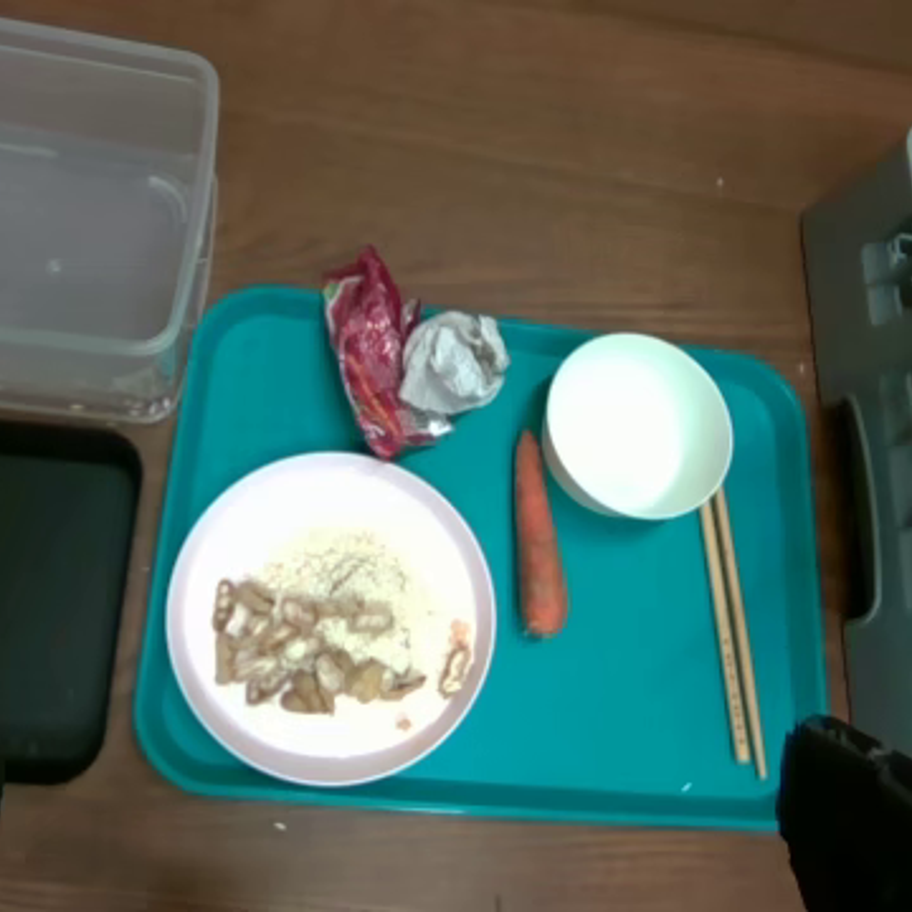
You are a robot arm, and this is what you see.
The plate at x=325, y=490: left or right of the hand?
That's left.
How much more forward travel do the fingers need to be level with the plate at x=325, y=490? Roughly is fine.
The plate at x=325, y=490 is 36 centimetres ahead.
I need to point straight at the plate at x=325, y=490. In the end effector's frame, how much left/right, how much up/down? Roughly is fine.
Move the gripper 4 centimetres left and 16 centimetres down.
